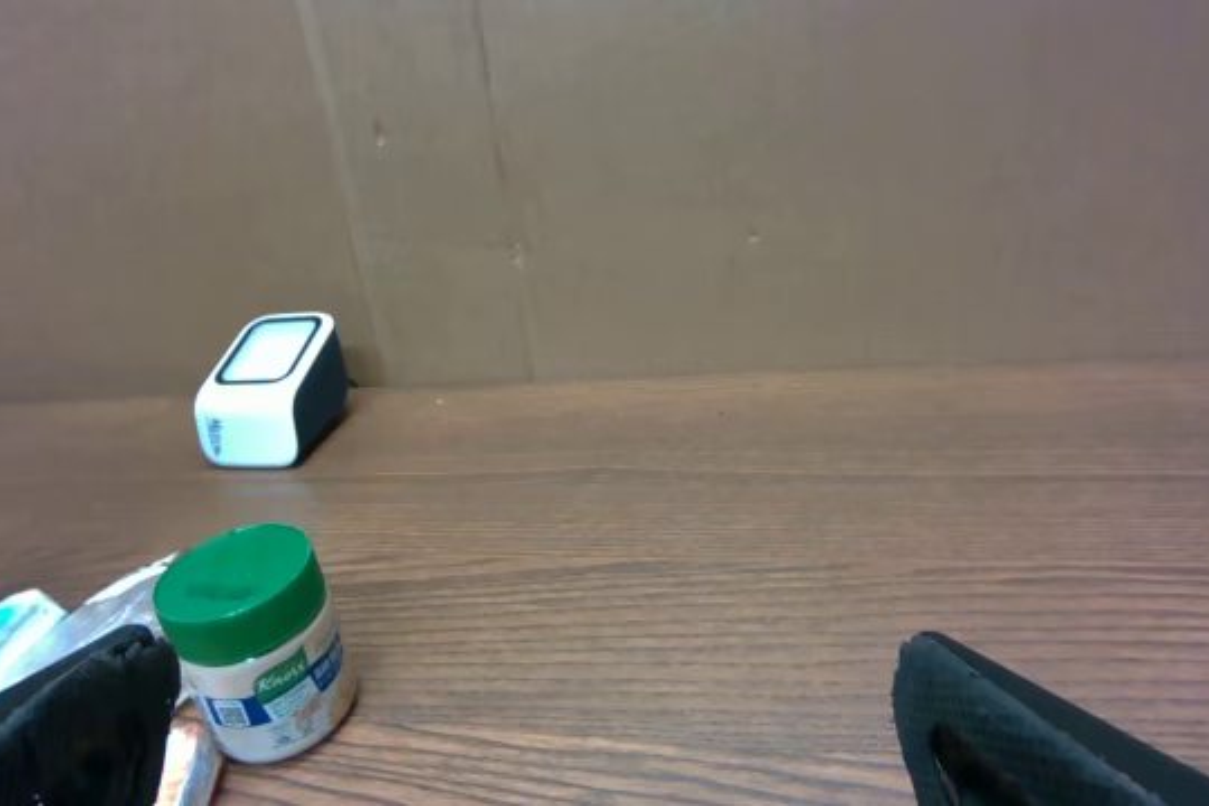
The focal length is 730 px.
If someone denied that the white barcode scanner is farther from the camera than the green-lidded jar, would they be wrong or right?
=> wrong
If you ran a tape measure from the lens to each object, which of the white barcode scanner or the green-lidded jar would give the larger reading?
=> the white barcode scanner
